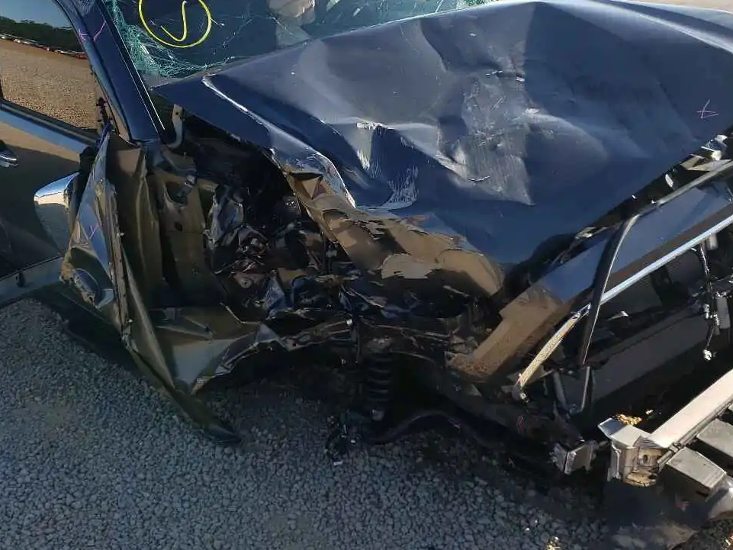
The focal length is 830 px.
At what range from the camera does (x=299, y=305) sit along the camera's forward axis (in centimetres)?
271

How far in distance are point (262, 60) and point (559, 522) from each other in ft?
5.92

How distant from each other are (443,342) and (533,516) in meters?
0.80

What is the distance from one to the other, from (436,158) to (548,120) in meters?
0.42

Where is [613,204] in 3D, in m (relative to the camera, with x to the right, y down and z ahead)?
(0.69, -0.20, 2.37)

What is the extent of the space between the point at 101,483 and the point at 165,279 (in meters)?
0.78

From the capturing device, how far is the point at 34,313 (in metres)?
4.28

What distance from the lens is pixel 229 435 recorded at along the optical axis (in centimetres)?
313

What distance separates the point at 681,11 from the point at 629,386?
5.02 feet

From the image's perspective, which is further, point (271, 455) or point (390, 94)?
point (271, 455)

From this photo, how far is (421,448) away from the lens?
3174mm

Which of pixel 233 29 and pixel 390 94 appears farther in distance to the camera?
pixel 233 29

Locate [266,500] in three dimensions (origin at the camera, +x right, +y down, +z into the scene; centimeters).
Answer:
(-35, 78, 293)

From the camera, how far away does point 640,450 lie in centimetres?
237

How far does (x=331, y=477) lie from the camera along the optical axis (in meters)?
3.04

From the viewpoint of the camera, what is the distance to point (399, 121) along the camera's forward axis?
251cm

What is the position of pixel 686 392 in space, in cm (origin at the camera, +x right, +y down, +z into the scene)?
(109, 40, 296)

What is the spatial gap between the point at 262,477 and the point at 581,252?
145 cm

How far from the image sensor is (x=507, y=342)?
230 cm

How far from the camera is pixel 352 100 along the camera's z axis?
2.55m
